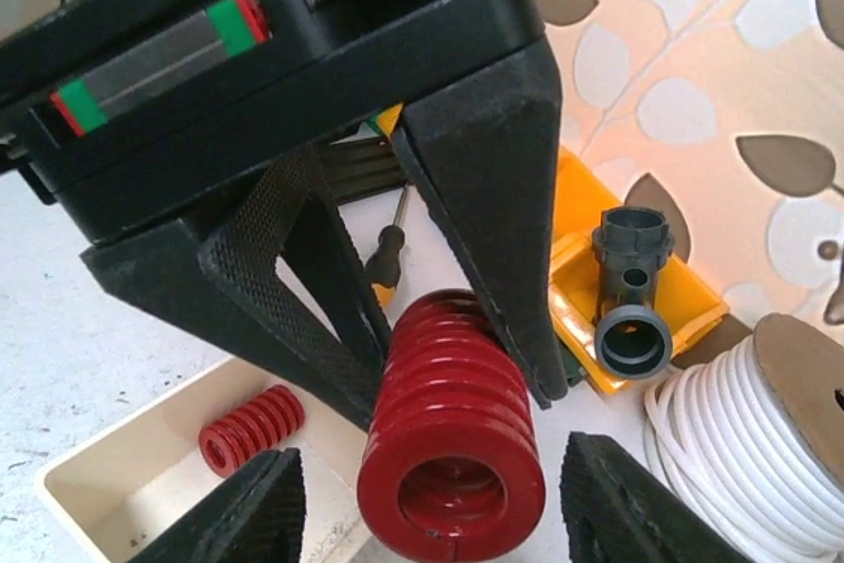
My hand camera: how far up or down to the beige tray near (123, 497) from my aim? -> Looks like 15.3 cm down.
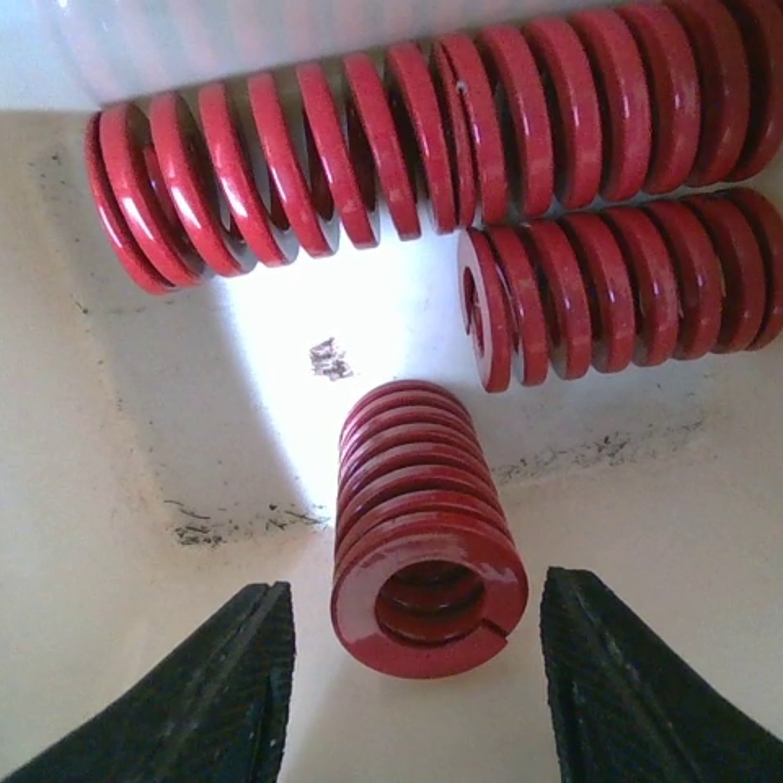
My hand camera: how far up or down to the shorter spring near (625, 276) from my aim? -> Looks like 4.3 cm up.
